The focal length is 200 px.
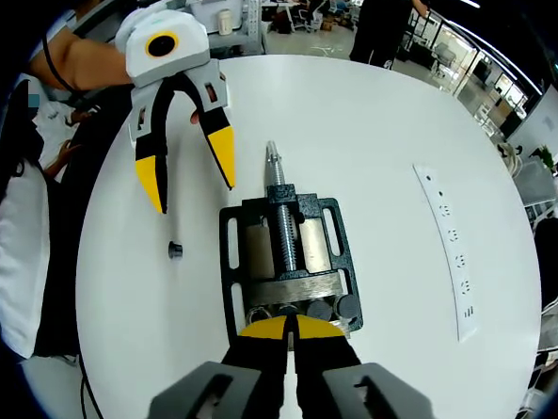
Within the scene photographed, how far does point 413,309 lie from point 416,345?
0.049m

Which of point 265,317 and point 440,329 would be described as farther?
point 440,329

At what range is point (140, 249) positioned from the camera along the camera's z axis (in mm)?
203

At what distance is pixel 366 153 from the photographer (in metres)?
0.278

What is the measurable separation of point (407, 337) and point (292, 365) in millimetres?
140

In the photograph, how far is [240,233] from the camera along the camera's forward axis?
21.4cm

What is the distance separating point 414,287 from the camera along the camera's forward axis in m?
0.188

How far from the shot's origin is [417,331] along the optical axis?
162 mm

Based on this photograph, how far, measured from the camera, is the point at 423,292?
0.185 metres

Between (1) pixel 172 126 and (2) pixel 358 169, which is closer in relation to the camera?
(2) pixel 358 169

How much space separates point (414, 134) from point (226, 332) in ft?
1.497

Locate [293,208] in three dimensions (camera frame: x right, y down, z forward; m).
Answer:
(0.014, -0.001, 0.193)

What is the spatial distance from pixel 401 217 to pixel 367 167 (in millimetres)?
88

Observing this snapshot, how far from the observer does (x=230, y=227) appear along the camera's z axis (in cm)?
21.8

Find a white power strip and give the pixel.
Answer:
[453,245]

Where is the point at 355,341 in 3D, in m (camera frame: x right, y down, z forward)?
(0.079, 0.138, 0.164)

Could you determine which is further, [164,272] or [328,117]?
[328,117]

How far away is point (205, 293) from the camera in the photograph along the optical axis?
0.610 feet
